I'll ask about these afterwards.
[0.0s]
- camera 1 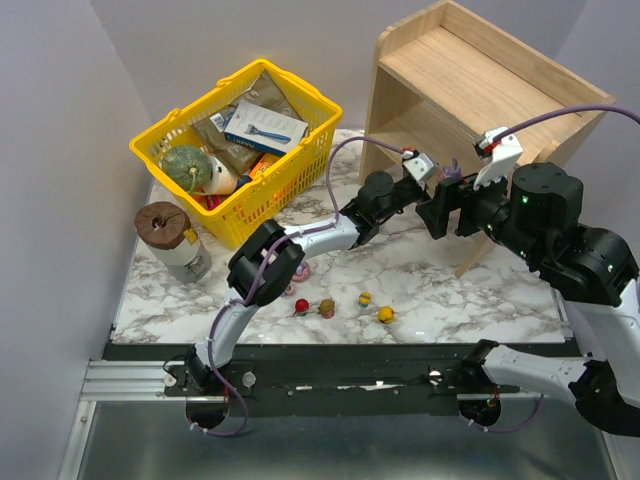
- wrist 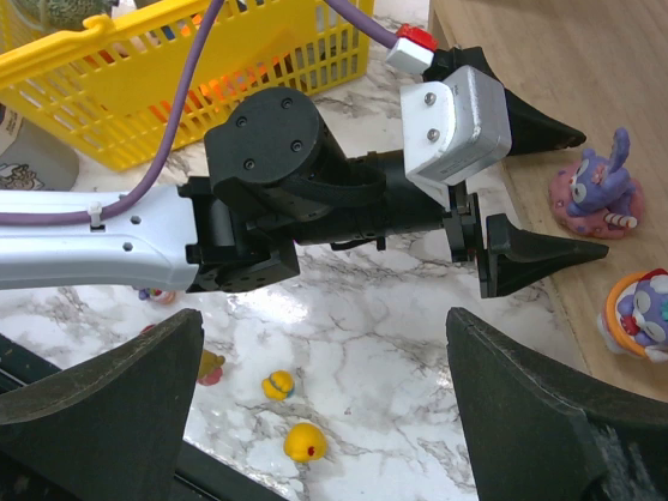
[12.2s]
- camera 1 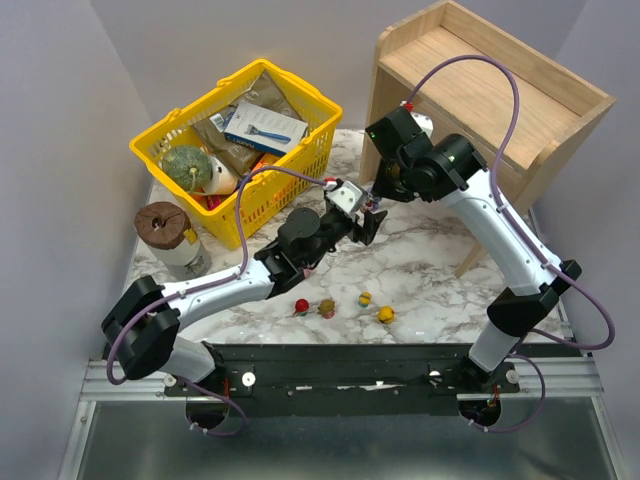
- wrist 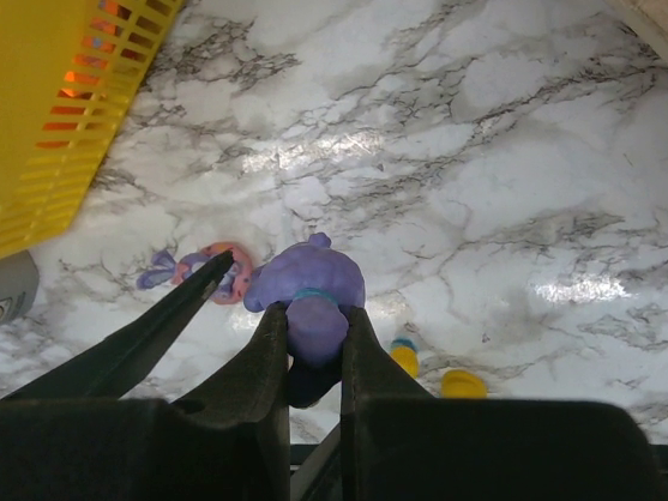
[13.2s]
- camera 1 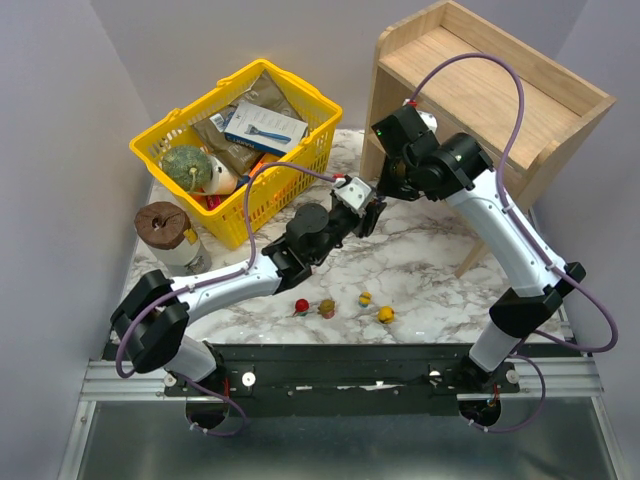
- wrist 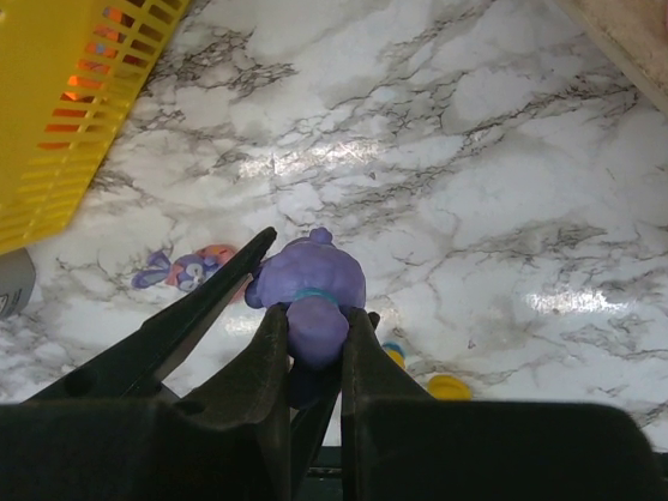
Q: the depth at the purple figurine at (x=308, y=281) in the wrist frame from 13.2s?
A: Maybe 5.9 inches.
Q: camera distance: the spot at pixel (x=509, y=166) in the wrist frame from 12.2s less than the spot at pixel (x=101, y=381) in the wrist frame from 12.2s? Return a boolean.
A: False
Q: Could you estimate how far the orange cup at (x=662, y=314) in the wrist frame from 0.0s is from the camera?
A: It's 9.5 inches away.
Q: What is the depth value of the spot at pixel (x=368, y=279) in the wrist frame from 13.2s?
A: 17.9 inches, roughly.
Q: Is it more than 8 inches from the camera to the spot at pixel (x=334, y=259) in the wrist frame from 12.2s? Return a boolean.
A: False
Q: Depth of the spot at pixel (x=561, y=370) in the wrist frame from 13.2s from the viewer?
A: 16.9 inches or so.
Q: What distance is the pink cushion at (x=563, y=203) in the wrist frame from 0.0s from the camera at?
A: Somewhere near 12.7 inches.
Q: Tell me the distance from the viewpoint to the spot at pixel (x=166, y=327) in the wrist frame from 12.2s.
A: Maybe 6.4 inches.
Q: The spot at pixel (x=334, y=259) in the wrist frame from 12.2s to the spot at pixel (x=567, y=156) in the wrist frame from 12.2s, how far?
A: roughly 12.3 inches
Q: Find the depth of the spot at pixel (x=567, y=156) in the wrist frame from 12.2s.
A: I'd say 15.3 inches.
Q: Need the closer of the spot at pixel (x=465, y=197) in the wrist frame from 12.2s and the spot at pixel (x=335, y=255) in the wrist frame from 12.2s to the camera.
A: The spot at pixel (x=335, y=255) in the wrist frame from 12.2s sits closer.
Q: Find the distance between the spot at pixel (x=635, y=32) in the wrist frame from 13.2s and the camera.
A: Approximately 7.5 inches.
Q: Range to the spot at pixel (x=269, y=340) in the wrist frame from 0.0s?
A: 21.8 inches from the camera.
